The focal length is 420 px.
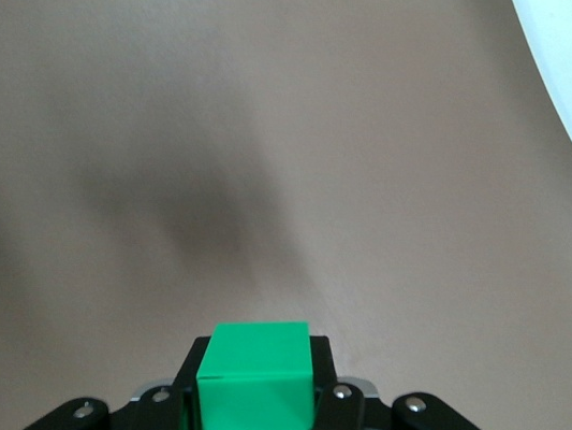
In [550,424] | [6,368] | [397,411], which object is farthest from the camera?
[550,424]

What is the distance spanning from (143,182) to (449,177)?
211 millimetres

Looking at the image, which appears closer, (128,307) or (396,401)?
(396,401)

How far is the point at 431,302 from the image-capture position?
0.932ft

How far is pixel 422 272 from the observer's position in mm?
285

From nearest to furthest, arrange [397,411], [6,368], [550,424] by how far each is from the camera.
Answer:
[397,411], [6,368], [550,424]

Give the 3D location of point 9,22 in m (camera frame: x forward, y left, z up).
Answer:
(0.276, 0.187, 0.130)

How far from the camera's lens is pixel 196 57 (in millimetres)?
285

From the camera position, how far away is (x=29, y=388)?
260mm

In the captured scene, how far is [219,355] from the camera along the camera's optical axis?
129mm

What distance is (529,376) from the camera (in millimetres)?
285

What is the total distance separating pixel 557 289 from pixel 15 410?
1.205 feet

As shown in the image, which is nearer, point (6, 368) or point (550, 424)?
point (6, 368)

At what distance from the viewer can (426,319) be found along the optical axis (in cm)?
28.3

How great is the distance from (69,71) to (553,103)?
34.5cm

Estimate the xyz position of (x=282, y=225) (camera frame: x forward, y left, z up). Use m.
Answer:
(0.281, 0.002, -0.007)

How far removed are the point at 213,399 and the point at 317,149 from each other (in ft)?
0.65

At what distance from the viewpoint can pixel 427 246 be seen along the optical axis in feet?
0.94

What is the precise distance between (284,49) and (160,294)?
7.35 inches

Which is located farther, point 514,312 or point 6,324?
point 514,312

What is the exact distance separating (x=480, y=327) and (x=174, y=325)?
20.7 cm

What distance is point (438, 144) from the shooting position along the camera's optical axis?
0.29m

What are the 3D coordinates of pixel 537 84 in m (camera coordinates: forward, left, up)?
(0.301, -0.186, 0.097)
